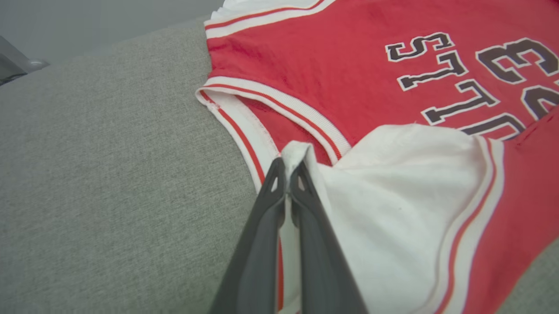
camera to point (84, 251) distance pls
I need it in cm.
I'd say 11.8 centimeters.

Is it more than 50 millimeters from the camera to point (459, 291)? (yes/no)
Yes.

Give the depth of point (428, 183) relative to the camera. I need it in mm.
About 113 millimeters.

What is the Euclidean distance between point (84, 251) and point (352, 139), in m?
Just about 0.177 meters.

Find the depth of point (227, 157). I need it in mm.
I'd say 141 millimeters.

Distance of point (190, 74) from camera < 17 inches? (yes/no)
Yes.

